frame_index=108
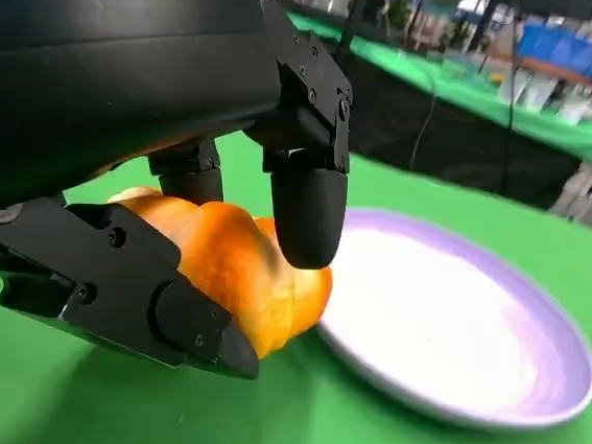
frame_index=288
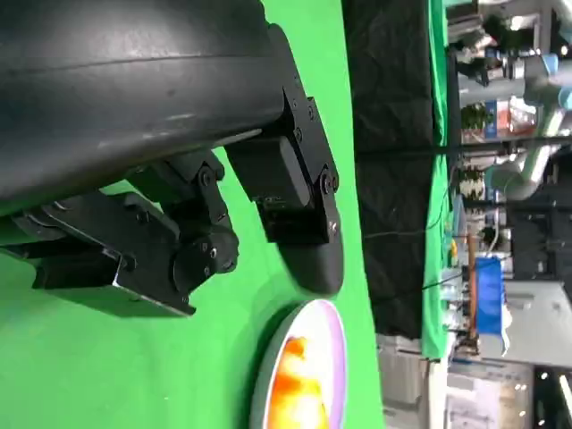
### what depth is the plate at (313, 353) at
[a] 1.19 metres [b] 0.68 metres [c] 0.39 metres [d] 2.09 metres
c

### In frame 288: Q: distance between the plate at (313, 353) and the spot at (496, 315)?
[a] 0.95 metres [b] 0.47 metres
a

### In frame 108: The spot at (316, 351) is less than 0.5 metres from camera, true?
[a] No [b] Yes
b

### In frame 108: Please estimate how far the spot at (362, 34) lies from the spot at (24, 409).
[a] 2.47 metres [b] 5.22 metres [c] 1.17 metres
c

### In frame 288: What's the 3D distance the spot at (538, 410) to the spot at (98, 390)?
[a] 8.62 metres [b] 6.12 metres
b

